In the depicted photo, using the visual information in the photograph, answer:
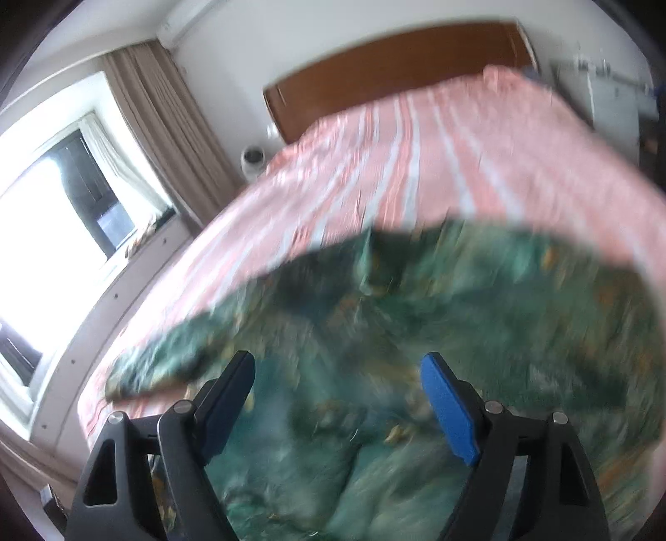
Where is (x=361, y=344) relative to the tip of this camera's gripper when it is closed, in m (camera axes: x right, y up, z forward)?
(0.024, -0.026, 0.133)

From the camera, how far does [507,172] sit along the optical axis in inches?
15.66

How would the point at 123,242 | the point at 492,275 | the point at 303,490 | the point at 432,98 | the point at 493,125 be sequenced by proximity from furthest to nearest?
the point at 123,242, the point at 432,98, the point at 493,125, the point at 492,275, the point at 303,490

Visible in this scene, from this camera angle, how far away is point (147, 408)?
0.367 meters

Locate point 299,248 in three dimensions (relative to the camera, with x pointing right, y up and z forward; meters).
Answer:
(-0.075, 0.071, 0.500)

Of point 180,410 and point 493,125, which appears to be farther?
point 493,125

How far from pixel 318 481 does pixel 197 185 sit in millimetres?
2238

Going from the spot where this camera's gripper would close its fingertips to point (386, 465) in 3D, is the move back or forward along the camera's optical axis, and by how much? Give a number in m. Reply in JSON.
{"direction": "forward", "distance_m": 0.037}

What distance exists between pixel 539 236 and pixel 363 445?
0.995 ft

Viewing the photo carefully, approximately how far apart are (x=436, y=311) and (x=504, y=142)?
557mm

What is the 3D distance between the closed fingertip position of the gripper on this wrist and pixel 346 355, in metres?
0.137

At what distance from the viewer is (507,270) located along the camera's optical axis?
0.231 m

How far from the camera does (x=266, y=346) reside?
1.025 feet

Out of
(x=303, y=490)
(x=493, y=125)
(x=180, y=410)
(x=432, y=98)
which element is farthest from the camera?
(x=432, y=98)

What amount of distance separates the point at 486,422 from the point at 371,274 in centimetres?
27.4

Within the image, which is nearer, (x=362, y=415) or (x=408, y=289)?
(x=362, y=415)

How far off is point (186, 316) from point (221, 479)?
413 millimetres

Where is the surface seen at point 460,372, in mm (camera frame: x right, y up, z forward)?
(106, -76, 196)

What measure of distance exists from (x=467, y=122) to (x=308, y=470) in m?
0.958

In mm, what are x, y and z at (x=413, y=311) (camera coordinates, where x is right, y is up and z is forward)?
(82, -30, 272)

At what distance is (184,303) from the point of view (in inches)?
22.07

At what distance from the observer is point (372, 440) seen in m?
0.189

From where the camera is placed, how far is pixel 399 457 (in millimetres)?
168

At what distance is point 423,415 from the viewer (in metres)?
0.185

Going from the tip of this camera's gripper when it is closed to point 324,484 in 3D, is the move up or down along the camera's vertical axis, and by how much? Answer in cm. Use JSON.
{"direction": "down", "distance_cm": 13.2}

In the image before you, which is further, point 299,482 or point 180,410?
point 299,482

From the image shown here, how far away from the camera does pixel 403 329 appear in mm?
260
